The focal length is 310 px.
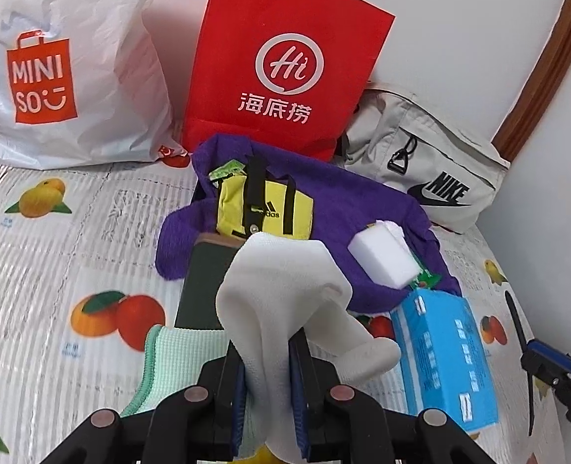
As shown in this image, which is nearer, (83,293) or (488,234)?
(83,293)

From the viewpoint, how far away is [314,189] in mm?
440

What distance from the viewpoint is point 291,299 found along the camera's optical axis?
112mm

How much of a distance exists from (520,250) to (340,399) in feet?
2.55

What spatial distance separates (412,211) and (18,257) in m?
0.53

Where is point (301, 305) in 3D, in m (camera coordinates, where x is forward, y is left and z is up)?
(0.114, -0.006, -0.028)

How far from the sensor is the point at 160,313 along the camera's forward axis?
23.8 centimetres

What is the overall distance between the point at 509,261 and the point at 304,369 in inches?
30.93

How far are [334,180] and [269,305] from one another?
364mm

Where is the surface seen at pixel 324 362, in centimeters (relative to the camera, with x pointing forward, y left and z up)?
(9.4, -1.3, -4.3)

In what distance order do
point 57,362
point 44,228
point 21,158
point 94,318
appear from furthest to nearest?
point 21,158
point 44,228
point 94,318
point 57,362

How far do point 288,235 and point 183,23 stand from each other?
354 millimetres

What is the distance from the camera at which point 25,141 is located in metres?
0.25

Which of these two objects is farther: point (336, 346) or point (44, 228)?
point (44, 228)

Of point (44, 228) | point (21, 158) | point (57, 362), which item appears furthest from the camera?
point (21, 158)

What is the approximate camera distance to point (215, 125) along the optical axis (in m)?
0.39

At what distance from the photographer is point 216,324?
0.18m

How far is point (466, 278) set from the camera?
0.45 metres

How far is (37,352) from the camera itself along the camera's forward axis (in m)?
0.17

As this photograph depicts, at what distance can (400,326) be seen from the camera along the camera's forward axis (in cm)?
30.2

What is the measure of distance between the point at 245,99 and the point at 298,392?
1.205 ft

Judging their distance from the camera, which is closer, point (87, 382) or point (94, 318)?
point (87, 382)

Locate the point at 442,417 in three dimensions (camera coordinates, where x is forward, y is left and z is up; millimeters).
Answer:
(63, -44, -49)
